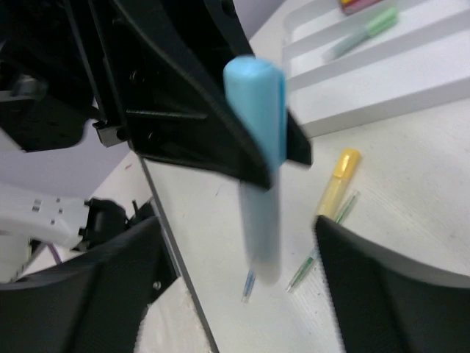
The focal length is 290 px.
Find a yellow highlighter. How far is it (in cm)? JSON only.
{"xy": [349, 158], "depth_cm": 37.1}
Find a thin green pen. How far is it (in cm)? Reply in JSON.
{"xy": [304, 268], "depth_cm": 36.3}
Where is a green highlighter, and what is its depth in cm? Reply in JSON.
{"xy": [387, 18], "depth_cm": 42.0}
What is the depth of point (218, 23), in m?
0.134
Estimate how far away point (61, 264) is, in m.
0.090
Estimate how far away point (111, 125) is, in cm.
14.2
